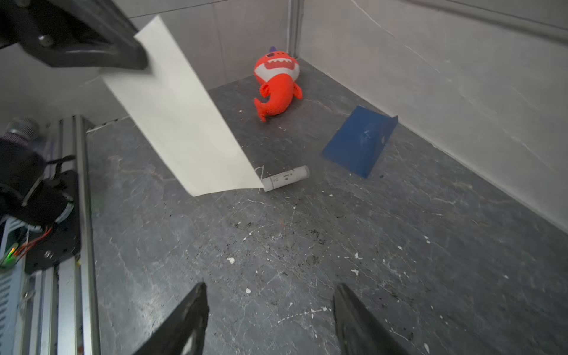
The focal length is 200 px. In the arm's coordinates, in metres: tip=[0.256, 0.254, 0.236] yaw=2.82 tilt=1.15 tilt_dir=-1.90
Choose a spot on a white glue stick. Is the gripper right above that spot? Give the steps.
White glue stick: at (285, 178)
Going straight down, the gripper lands at: (266, 329)
Offset right in the image: about 0.035 m
Offset up in the image: about 0.224 m
Image right, in the arm's axes = (cos(yaw), sin(yaw)) = (cos(2.82), sin(2.82)) = (-0.949, 0.316)
Image up, in the arm's axes = (-sin(yaw), cos(yaw)) = (-0.316, -0.949)
Move = offset right * image right + offset up * image up = 0.035 * (-0.949, 0.316) + 0.224 * (-0.316, -0.949) = (-0.104, -0.202) m
New position = tip + move = (0.256, 0.254) + (-0.104, -0.202) = (0.152, 0.052) m
Length of the move = sqrt((-0.104)^2 + (-0.202)^2) = 0.227 m
Lined up (within 0.02 m)? 0.227 >= 0.02, so no
